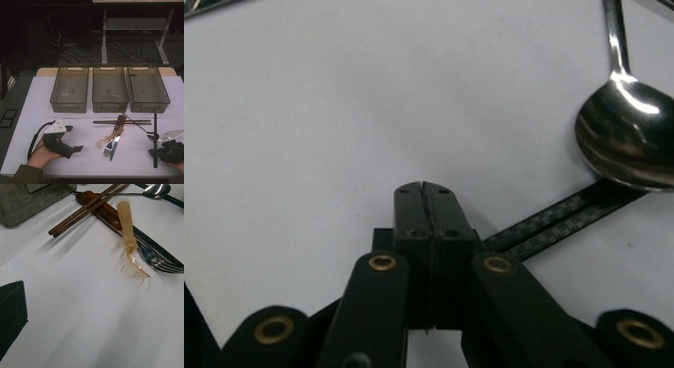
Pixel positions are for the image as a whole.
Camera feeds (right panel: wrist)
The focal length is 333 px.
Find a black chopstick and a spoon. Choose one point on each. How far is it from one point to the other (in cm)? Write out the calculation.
Black chopstick: at (561, 220), depth ≈ 10.4 cm
Spoon: at (641, 141), depth ≈ 9.8 cm
Difference across the image ≈ 3.2 cm
Depth difference = 10.4 − 9.8 = 0.6 cm
Total distance = √(difference across the image² + depth difference²) = √(3.2² + 0.6²) = 3.3 cm
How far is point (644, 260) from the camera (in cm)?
9.9
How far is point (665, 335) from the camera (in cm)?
5.3
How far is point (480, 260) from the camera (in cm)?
7.1
